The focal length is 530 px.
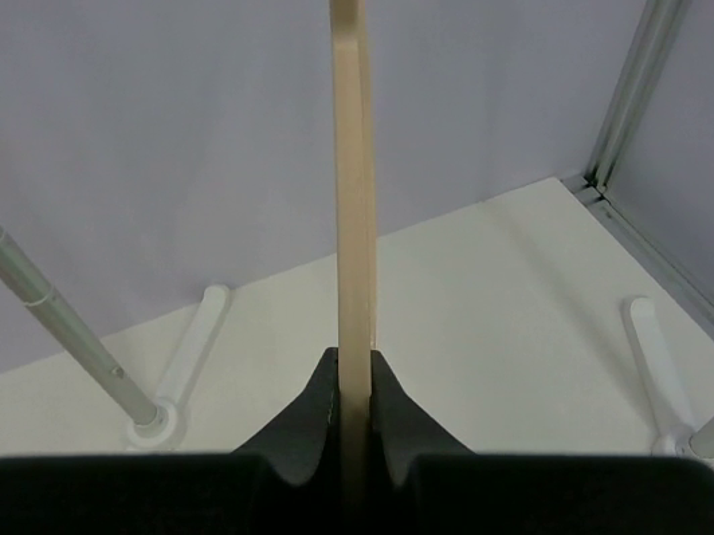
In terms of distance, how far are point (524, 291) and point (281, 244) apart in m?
0.304

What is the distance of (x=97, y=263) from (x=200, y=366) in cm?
15.9

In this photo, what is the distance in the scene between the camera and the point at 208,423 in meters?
0.563

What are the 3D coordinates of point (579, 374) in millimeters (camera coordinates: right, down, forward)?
(244, 118, 569)

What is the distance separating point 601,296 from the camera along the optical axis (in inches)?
24.85

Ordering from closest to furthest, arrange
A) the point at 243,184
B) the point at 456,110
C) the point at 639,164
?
the point at 243,184, the point at 456,110, the point at 639,164

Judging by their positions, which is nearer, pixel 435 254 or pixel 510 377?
pixel 510 377

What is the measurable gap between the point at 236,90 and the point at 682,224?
22.80 inches

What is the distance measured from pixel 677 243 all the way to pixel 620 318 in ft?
0.579

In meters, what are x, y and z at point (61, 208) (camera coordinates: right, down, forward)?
(-0.281, -0.056, 0.500)

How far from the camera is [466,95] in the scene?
1.963 ft

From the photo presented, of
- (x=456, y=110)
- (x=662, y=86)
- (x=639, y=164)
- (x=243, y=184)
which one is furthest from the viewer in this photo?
(x=639, y=164)

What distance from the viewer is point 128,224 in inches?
21.34

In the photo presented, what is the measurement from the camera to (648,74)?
0.650 meters

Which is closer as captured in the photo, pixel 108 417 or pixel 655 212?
pixel 108 417

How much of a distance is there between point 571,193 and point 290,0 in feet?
1.635

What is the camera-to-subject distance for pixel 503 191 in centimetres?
75.1

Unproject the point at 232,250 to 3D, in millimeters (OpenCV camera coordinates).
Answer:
(-147, -20, 627)

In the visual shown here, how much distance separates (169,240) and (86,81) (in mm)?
192

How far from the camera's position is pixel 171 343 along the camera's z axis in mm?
631

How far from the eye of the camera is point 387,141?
60.0 centimetres

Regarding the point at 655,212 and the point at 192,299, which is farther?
the point at 655,212

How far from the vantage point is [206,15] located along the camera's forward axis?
43.0 centimetres
